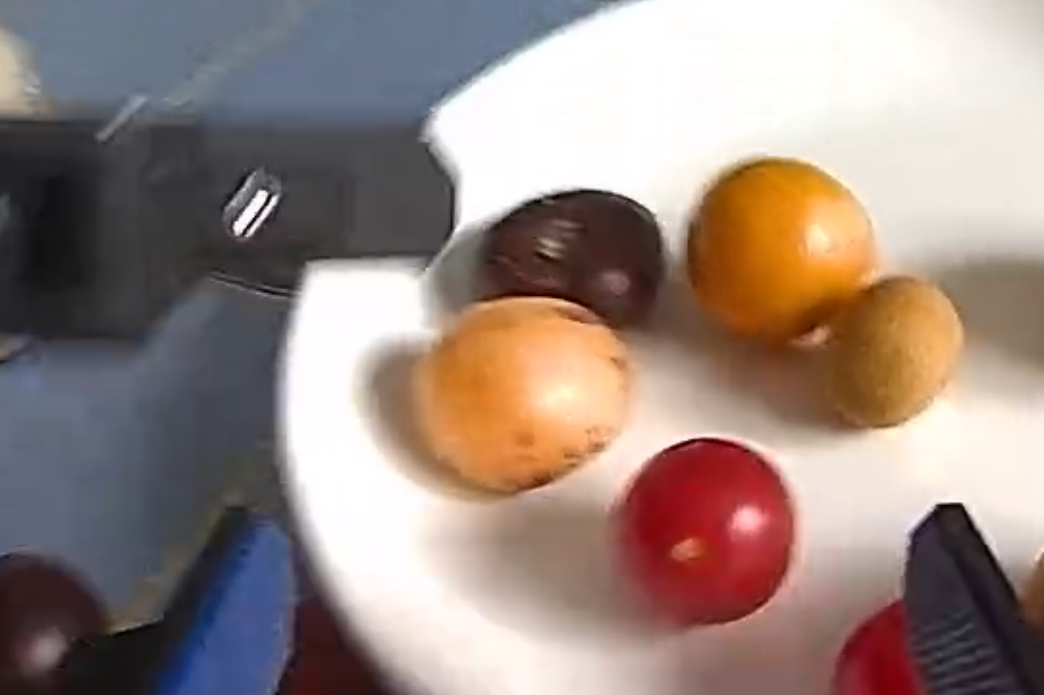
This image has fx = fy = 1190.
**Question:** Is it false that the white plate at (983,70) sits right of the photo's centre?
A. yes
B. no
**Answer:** B. no

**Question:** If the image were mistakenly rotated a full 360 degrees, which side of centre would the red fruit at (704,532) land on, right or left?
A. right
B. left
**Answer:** A. right

